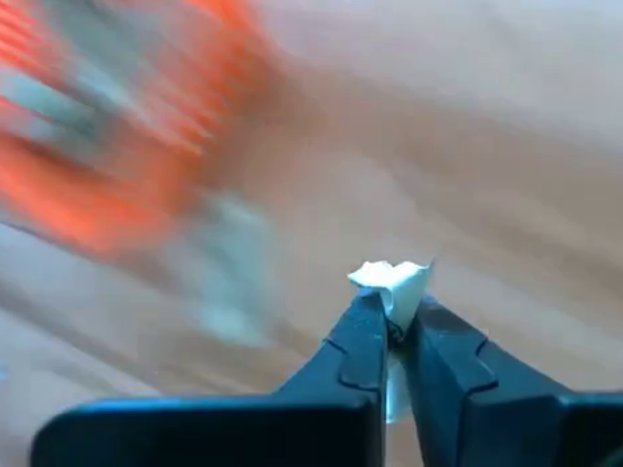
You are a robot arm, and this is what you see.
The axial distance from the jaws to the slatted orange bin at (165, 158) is 3.9 inches.
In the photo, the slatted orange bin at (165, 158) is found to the left of the gripper.
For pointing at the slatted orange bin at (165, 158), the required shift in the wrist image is up.
